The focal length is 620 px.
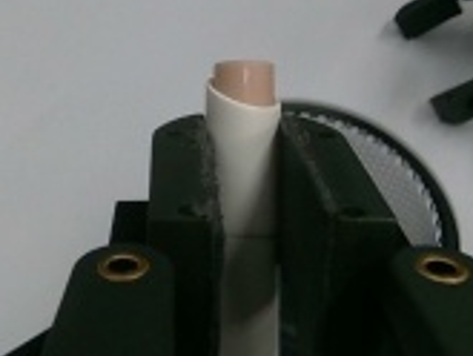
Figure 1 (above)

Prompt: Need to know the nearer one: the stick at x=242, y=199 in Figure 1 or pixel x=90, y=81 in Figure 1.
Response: The stick at x=242, y=199 in Figure 1.

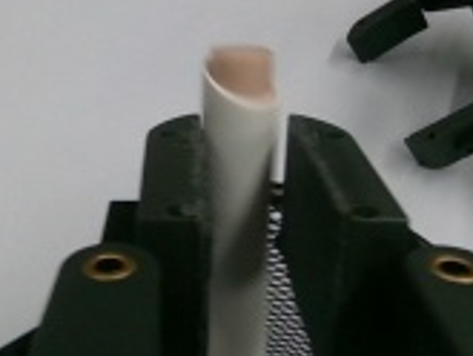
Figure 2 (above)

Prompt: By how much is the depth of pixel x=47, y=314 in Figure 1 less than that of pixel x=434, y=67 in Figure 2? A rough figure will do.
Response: 0.09m.

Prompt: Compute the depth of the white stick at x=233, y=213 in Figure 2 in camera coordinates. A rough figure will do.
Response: 0.10m.

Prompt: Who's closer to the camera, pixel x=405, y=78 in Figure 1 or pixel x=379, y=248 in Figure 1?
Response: Pixel x=379, y=248 in Figure 1.

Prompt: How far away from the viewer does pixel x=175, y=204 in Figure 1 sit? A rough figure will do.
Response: 0.08m.

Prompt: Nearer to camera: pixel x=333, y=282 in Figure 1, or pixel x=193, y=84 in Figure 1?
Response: Pixel x=333, y=282 in Figure 1.

